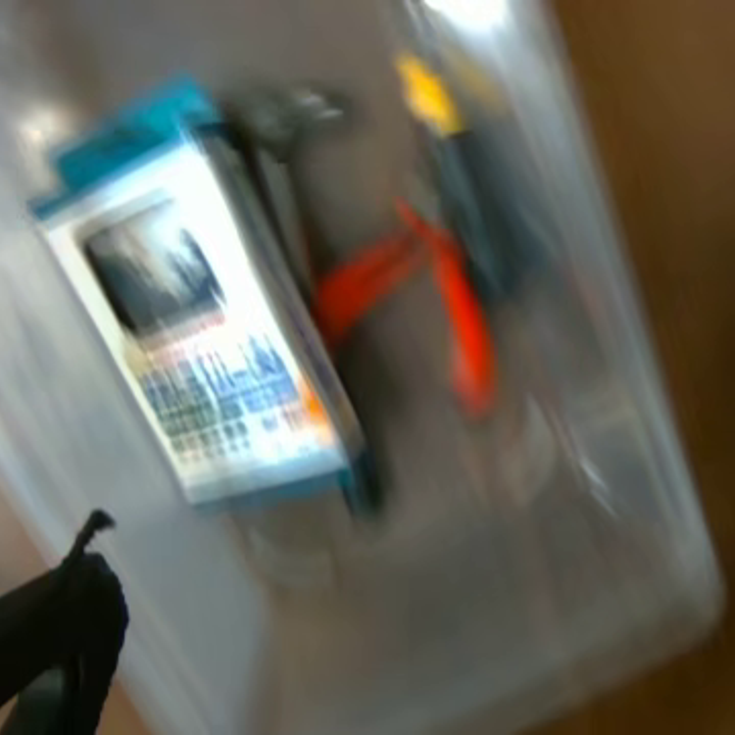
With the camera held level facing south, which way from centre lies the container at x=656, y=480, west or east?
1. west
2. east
1.
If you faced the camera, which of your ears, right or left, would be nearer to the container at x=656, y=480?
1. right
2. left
2.
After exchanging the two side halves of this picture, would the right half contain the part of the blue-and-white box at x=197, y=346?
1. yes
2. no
1.
